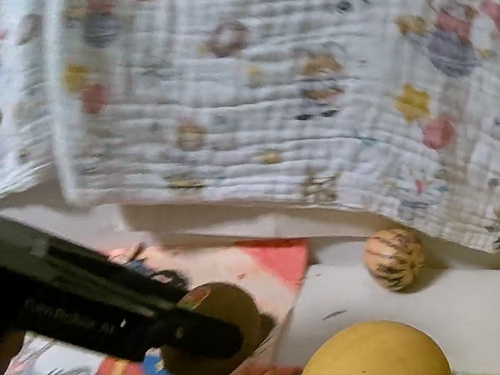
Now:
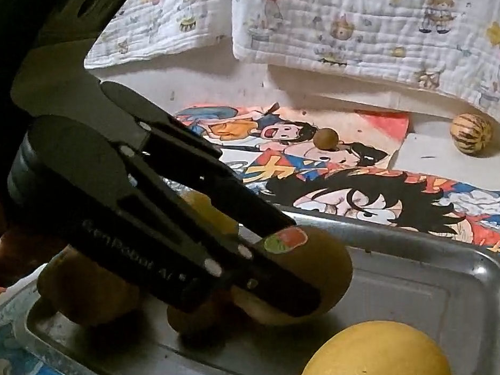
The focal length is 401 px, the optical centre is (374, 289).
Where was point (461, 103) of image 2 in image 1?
[374, 217]
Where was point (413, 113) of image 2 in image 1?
[310, 238]
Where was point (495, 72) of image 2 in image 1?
[417, 165]
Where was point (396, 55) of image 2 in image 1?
[268, 162]
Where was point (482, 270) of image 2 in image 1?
out of view
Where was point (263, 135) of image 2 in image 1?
hidden
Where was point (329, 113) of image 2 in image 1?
[205, 252]
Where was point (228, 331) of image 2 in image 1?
out of view
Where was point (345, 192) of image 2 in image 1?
out of view
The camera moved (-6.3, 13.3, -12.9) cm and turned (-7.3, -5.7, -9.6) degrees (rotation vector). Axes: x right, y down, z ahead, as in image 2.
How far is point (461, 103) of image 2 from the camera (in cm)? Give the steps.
In image 1: (374, 217)
Lens distortion: too large to triangulate
Depth by eye ~ 47.1 cm
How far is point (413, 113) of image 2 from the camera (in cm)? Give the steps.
In image 1: (310, 238)
Lens distortion: too large to triangulate
Depth by eye ~ 50.5 cm
